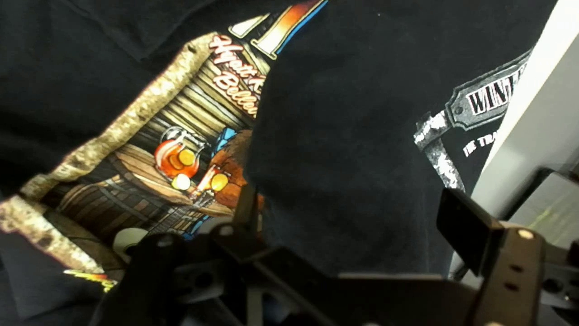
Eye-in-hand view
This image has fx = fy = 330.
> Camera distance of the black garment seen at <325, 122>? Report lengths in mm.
about 188 mm
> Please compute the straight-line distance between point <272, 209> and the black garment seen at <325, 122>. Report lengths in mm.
about 58 mm
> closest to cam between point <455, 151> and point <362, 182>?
point <362, 182>
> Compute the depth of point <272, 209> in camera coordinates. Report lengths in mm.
about 189 mm
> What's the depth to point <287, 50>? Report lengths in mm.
about 192 mm
